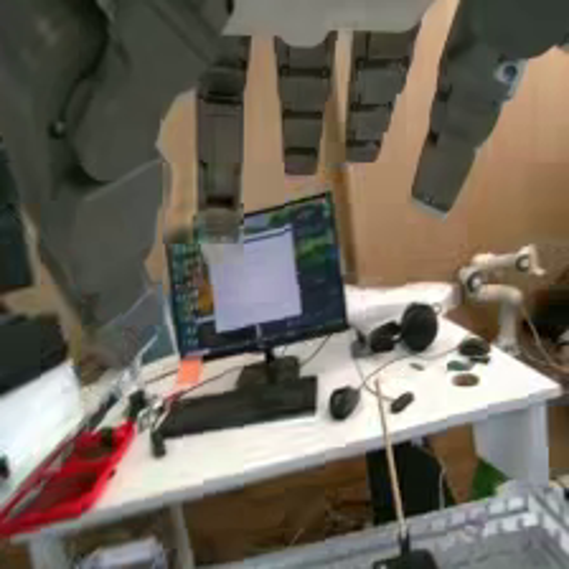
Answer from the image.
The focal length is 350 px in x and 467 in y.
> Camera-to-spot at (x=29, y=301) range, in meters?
Looking through the camera, the spot at (x=29, y=301) is about 2.430 meters away.
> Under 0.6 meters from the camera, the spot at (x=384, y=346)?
no
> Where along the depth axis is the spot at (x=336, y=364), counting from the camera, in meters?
Along the camera's viewing axis, the spot at (x=336, y=364) is 1.082 meters out.
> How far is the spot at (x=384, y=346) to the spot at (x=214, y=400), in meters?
The real-world distance between the spot at (x=384, y=346) and the spot at (x=214, y=400) is approximately 0.531 meters.
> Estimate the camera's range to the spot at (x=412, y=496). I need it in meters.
The spot at (x=412, y=496) has a depth from the camera of 1.040 meters.
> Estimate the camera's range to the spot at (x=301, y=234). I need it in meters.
The distance between the lens and the spot at (x=301, y=234) is 1.064 meters.
